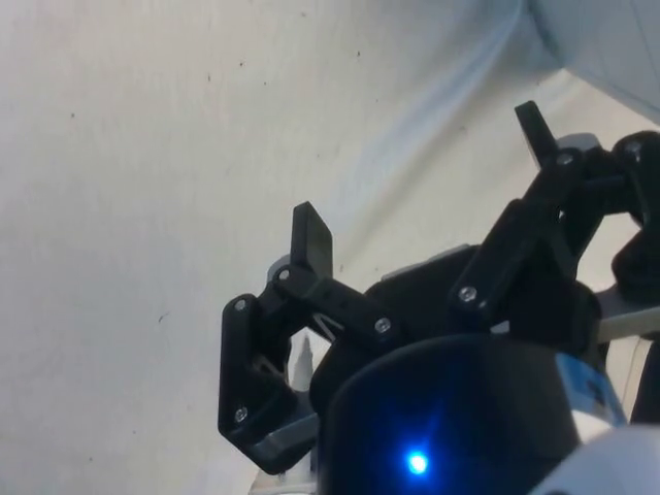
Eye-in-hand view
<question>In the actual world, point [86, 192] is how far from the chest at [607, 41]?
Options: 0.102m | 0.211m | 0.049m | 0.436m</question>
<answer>0.436m</answer>
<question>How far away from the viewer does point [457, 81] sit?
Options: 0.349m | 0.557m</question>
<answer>0.557m</answer>
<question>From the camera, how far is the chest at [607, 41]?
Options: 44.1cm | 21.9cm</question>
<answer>44.1cm</answer>
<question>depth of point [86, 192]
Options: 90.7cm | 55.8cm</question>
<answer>55.8cm</answer>
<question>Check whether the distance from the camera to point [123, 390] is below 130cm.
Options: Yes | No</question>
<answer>Yes</answer>
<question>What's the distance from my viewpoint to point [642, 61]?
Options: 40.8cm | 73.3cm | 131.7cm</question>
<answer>40.8cm</answer>
